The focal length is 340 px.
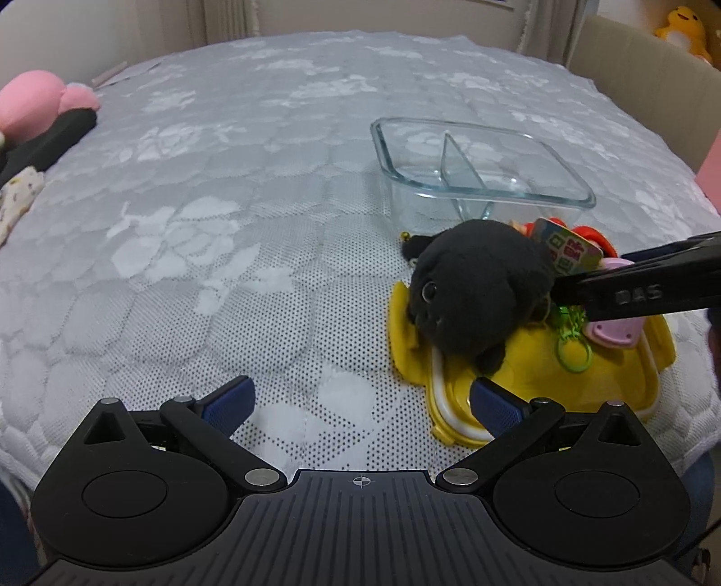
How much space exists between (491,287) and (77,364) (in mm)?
281

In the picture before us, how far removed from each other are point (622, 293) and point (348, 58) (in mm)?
803

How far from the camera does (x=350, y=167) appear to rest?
13.09 inches

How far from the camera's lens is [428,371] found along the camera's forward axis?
0.636 ft

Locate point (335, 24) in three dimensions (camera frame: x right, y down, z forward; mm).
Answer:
(-160, -1680, 1572)

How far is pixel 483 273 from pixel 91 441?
16.7 centimetres

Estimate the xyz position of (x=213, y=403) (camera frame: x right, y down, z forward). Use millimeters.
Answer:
(-50, 36, 103)

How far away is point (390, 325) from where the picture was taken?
0.201m

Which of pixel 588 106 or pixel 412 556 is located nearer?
pixel 412 556

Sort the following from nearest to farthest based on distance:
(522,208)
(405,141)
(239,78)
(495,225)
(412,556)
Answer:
(412,556) < (495,225) < (522,208) < (405,141) < (239,78)

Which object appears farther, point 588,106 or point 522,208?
point 588,106

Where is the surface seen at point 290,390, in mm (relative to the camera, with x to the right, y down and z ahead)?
(-41, 54, 188)

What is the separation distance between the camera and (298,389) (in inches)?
7.44

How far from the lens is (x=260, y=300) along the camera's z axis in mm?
224

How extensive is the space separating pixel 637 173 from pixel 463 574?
646 mm

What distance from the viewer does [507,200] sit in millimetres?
224

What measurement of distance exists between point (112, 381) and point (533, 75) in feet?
3.666

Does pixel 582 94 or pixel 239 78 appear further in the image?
pixel 582 94

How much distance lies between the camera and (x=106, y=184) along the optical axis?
32.8 cm

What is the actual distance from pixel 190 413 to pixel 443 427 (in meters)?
0.135

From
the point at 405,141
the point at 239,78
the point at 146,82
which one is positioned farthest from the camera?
the point at 146,82

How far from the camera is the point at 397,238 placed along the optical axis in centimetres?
26.5

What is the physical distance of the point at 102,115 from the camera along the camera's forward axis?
21.06 inches
